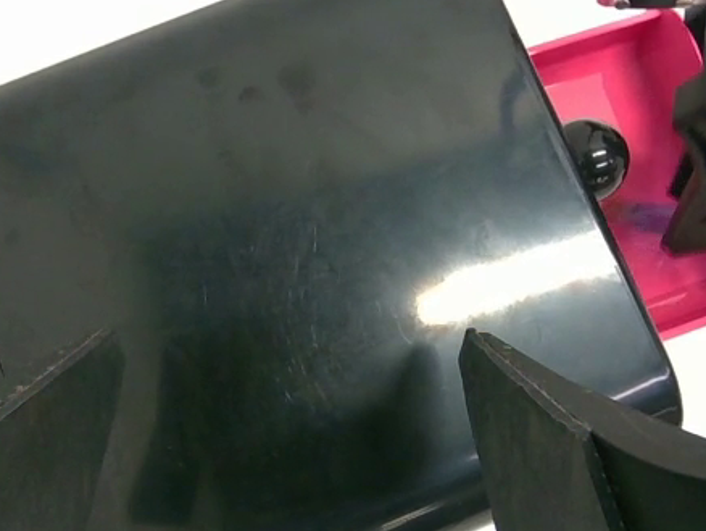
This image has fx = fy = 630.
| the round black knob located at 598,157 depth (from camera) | 217 mm. |
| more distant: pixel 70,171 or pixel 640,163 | Pixel 640,163. |
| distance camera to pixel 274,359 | 181 mm. |
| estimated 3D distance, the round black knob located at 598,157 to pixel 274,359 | 128 mm. |
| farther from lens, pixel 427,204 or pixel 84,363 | Pixel 427,204. |
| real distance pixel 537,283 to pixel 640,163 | 237 mm. |
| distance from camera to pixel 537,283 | 188 mm. |
